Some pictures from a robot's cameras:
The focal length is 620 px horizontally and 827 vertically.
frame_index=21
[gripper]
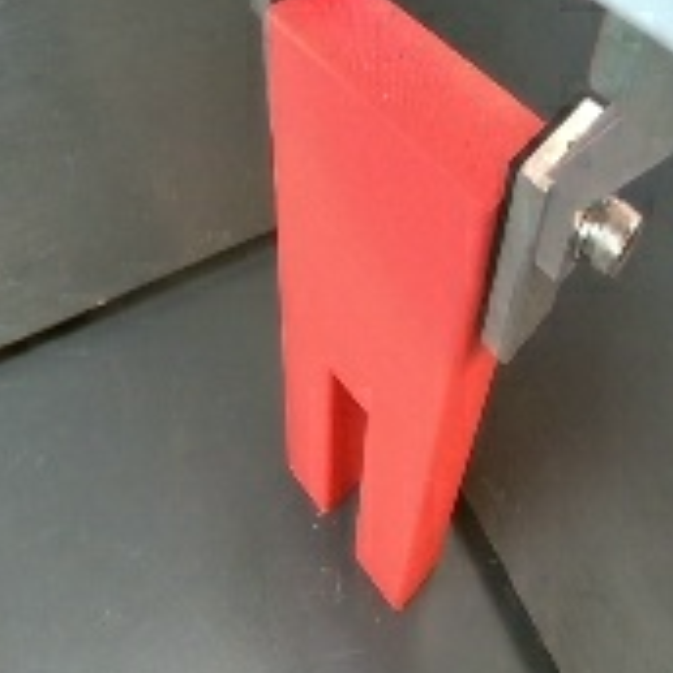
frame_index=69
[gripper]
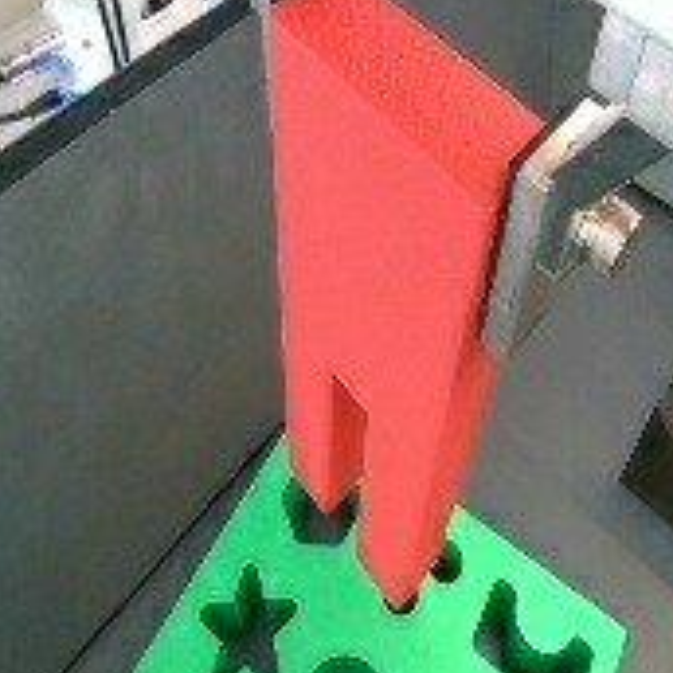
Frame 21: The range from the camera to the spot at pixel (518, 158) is 11.1 centimetres.
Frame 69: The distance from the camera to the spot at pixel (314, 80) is 13.4 centimetres.
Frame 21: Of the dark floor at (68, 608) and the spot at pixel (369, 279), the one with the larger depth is the dark floor at (68, 608).
